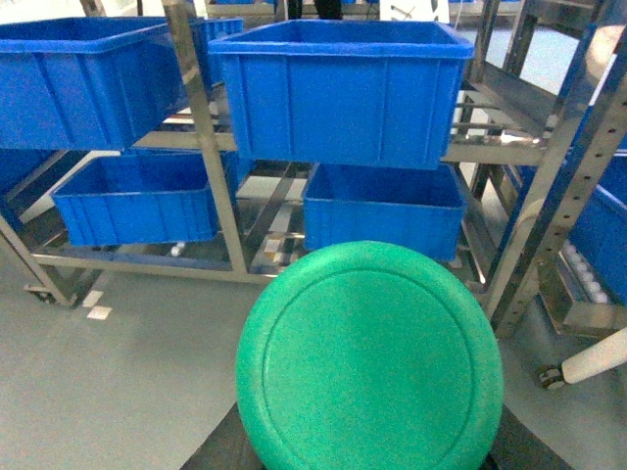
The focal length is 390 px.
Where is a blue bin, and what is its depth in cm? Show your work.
Position in the image: (325, 92)
Endpoints: (226, 86), (456, 97)
Apparent size = sqrt((456 - 226)**2 + (97 - 86)**2) = 230 px
Physical size ~ 33.3 cm
Depth = focal length * physical size / apparent size = 390 * 33.3 / 230 = 56.5 cm
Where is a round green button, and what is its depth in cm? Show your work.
Position in the image: (368, 359)
Endpoints: (238, 355), (499, 355)
Apparent size = 499 - 238 = 261 px
Physical size ~ 4.5 cm
Depth = focal length * physical size / apparent size = 390 * 4.5 / 261 = 6.7 cm
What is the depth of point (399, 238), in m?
1.062
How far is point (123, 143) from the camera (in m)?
0.667
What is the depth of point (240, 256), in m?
1.015
